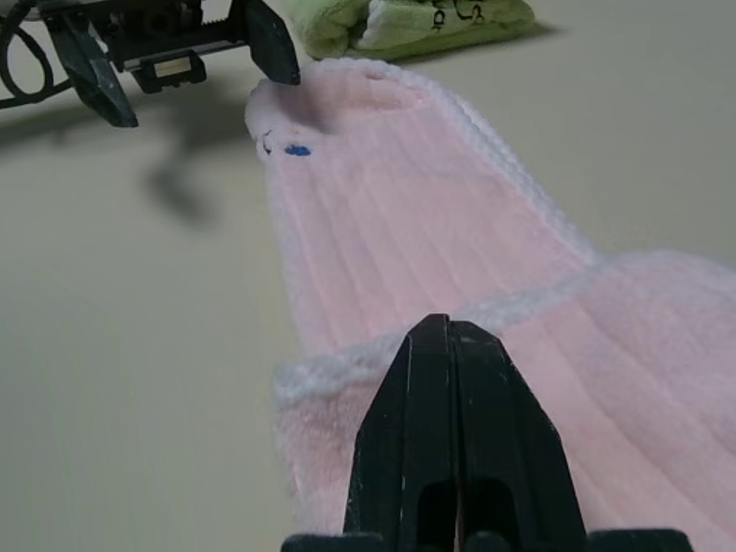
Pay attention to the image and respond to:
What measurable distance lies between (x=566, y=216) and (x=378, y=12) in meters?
0.209

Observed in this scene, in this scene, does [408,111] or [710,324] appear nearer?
[710,324]

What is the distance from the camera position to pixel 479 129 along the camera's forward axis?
0.287 metres

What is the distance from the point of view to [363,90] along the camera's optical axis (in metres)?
0.319

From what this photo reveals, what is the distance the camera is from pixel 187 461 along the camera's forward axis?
170mm

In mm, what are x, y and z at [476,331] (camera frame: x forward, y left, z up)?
(111, -21, -11)

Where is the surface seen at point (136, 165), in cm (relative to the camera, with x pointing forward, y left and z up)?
(31.5, 12.6, 6.0)

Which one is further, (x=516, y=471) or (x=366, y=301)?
(x=366, y=301)

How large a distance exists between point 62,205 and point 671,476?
0.286 meters

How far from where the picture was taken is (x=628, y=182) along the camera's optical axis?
27.0cm

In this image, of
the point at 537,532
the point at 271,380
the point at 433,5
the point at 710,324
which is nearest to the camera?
the point at 537,532

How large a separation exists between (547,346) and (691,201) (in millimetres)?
154

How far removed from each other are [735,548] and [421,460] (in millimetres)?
78

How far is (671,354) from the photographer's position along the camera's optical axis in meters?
0.139

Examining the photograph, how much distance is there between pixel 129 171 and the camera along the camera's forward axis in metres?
0.311

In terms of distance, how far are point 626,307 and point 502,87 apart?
250 millimetres

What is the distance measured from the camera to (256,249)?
0.249 meters

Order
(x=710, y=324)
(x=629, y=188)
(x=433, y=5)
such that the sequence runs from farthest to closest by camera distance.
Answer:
(x=433, y=5)
(x=629, y=188)
(x=710, y=324)

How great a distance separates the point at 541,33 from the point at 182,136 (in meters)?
0.281

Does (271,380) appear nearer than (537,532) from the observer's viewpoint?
No

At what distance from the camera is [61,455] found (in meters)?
0.175

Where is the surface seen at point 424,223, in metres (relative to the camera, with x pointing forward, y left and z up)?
(0.233, -0.023, 0.021)

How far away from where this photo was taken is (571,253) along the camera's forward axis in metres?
0.212
